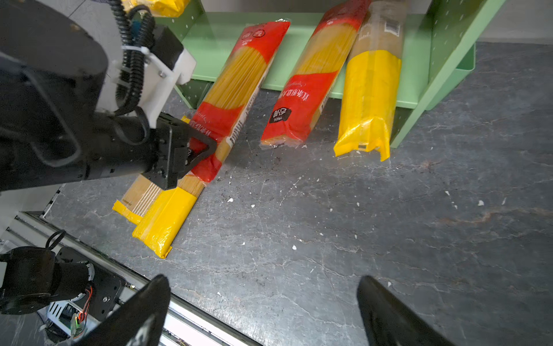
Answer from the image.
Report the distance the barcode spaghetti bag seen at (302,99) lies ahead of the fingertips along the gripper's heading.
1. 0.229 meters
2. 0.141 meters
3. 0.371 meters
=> 1
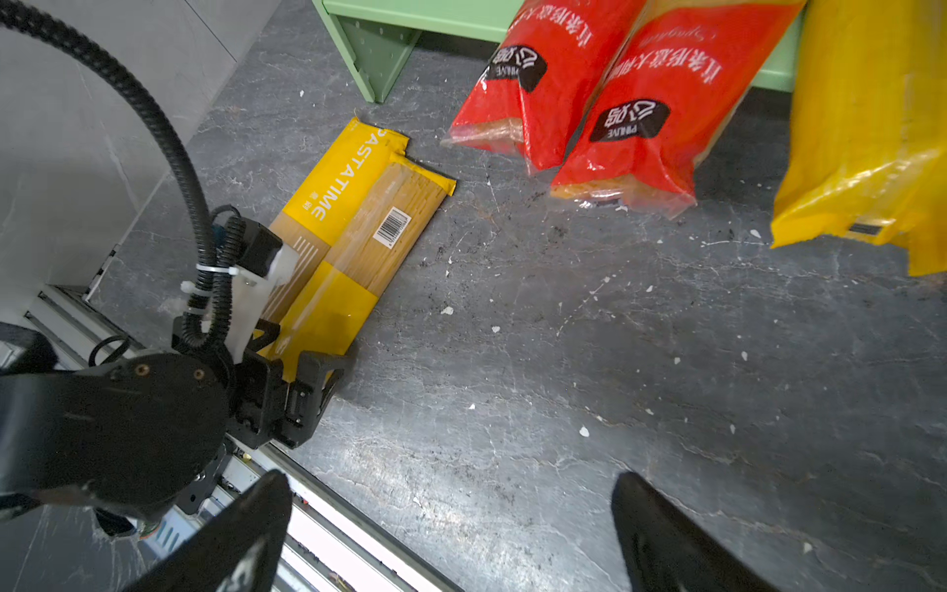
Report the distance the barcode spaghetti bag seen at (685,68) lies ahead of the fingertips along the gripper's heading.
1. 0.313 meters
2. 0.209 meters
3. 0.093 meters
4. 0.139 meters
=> 4
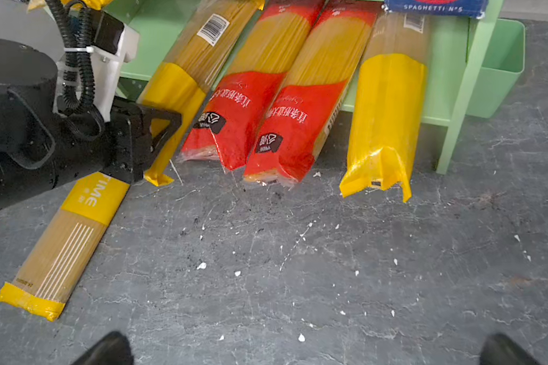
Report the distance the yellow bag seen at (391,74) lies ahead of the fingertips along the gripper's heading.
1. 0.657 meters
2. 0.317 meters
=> 2
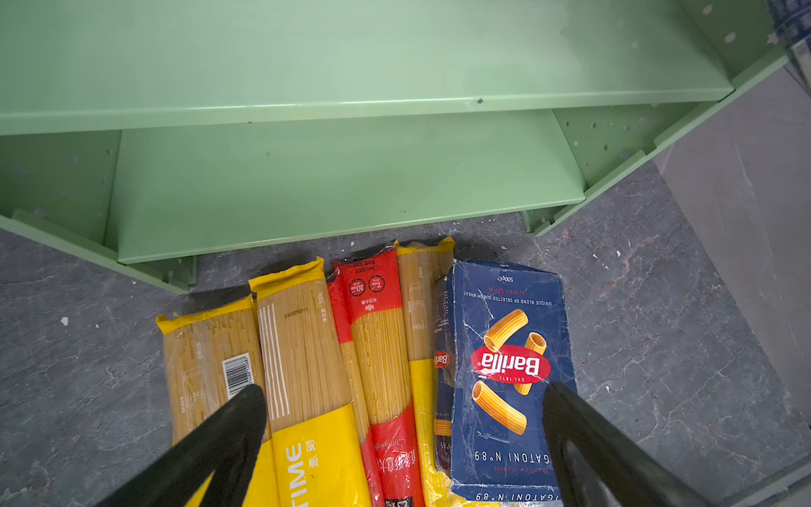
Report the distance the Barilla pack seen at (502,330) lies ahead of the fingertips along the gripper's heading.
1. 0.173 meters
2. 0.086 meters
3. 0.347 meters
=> 1
